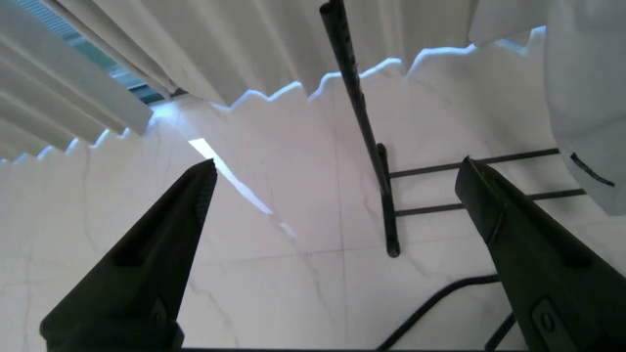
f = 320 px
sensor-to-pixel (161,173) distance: 1.47 metres
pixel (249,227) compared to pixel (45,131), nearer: Pixel (249,227)
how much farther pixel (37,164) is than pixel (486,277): 0.89 metres
